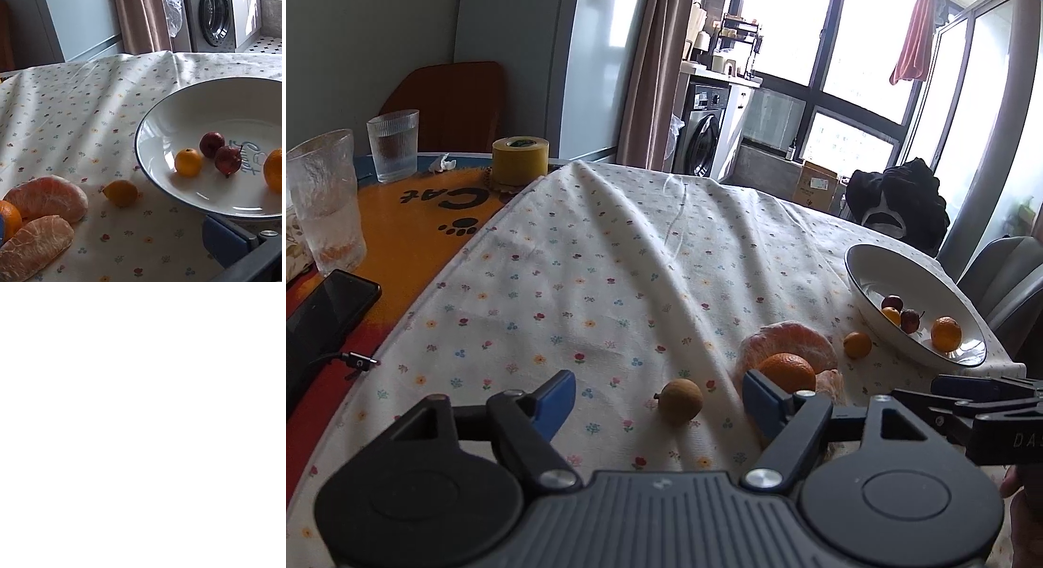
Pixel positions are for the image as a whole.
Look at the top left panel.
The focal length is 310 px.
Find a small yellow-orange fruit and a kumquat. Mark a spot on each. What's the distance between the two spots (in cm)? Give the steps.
Small yellow-orange fruit: at (189, 162), depth: about 26.4 cm
Kumquat: at (121, 193), depth: about 26.4 cm
Gap across the image: about 6.5 cm
Depth gap = 26.4 - 26.4 = 0.0 cm
Total distance = sqrt(gap across the image^2 + depth gap^2) = sqrt(6.5^2 + 0.0^2) = 6.5 cm
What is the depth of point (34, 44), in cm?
112.6
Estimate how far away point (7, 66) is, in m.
1.083
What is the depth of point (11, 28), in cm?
116.8
